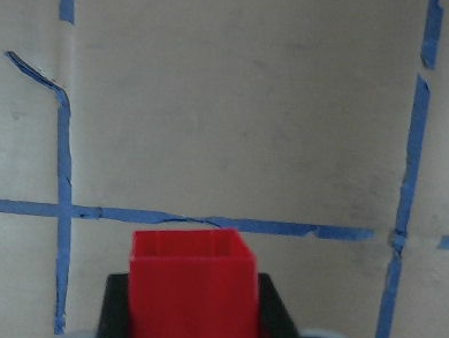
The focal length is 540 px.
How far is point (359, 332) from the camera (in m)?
0.394
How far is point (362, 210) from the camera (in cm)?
37.3
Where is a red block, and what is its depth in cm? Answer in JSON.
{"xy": [193, 286], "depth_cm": 13.3}
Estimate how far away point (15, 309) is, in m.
0.411
